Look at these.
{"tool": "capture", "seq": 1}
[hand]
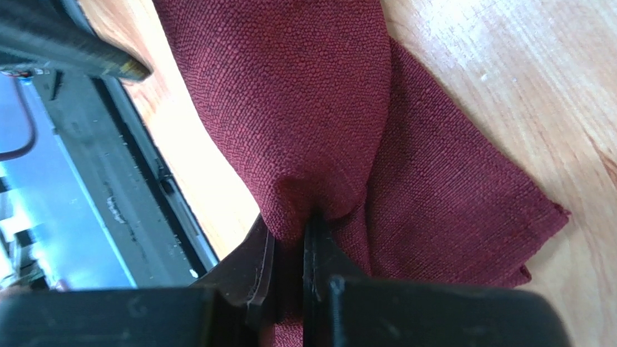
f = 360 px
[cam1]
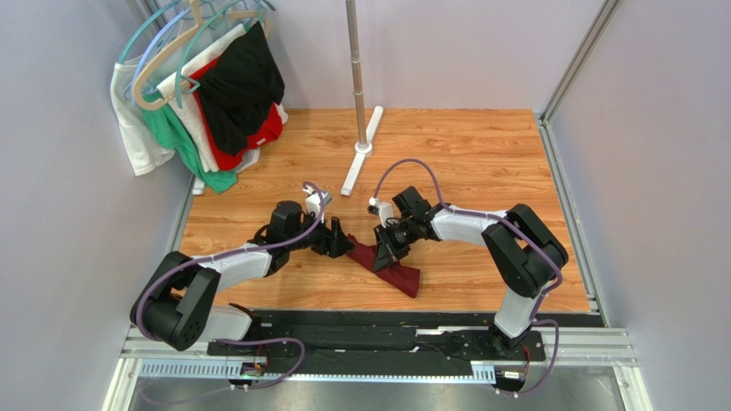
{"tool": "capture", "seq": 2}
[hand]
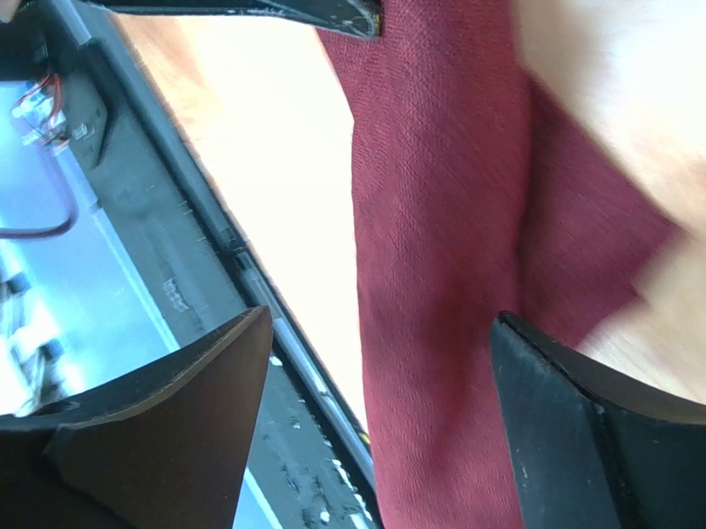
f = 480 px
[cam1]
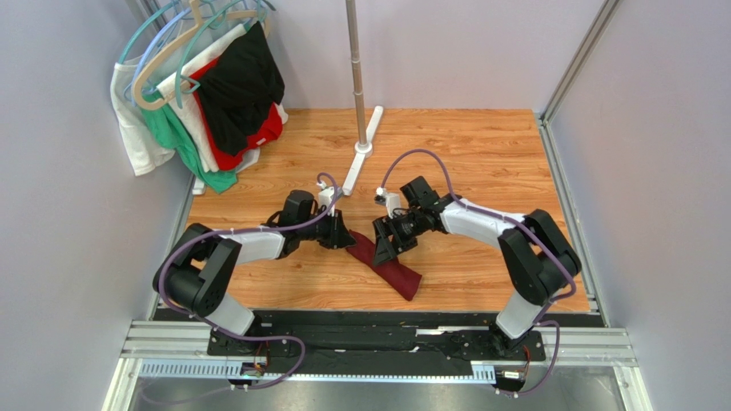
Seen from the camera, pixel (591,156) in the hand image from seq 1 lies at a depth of 9.7cm.
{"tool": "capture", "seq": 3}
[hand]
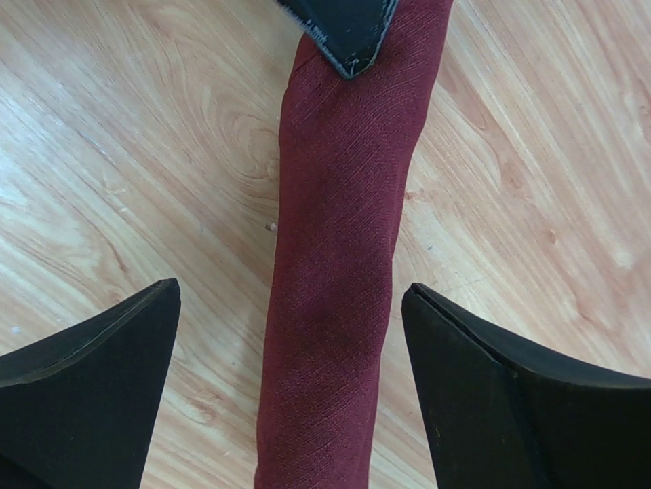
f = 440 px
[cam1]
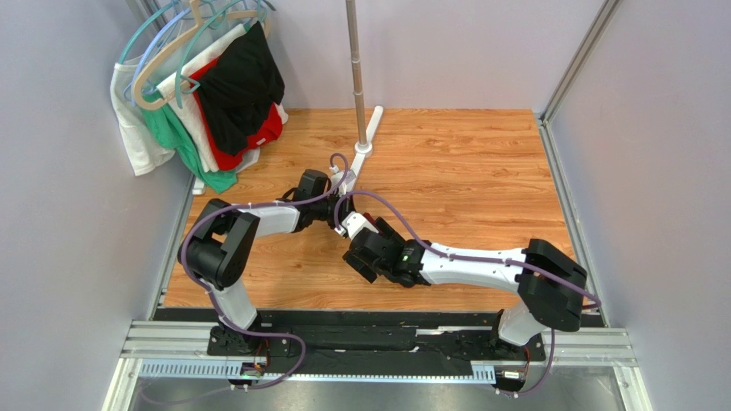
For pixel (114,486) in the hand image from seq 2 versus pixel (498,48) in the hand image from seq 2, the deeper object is pixel (498,48) in the hand image from seq 2.
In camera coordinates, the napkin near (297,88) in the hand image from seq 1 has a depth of 10.5cm.
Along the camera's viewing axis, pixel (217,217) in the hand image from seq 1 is 21.8cm out.
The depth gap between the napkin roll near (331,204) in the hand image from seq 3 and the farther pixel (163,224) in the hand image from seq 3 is 2.5cm.
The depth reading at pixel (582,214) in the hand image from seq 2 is 14.0cm.
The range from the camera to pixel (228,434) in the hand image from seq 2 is 11.2cm.
